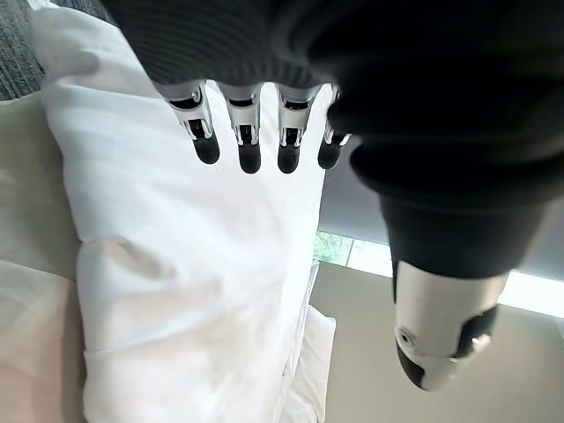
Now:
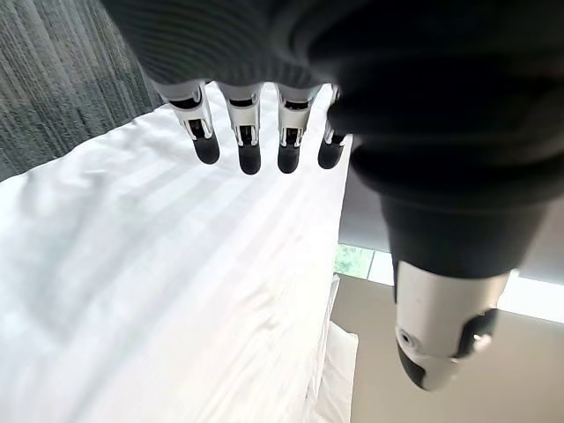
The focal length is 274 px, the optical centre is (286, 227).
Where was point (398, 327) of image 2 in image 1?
on the gripper
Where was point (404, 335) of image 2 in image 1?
on the gripper
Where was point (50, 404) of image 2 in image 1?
out of view
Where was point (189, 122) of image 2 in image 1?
on the gripper
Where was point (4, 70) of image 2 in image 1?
out of view
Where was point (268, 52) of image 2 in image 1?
on the gripper
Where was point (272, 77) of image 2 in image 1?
on the gripper
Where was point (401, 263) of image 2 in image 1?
on the gripper
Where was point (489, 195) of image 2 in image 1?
on the gripper
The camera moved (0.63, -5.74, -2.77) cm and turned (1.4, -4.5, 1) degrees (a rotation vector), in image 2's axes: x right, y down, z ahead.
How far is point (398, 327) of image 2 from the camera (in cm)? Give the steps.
Match in image 1: it moves with the camera, so can't triangulate
Depth by eye ≈ 9.0 cm
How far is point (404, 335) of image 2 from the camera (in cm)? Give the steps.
Match in image 1: it moves with the camera, so can't triangulate
Depth by eye ≈ 8.8 cm
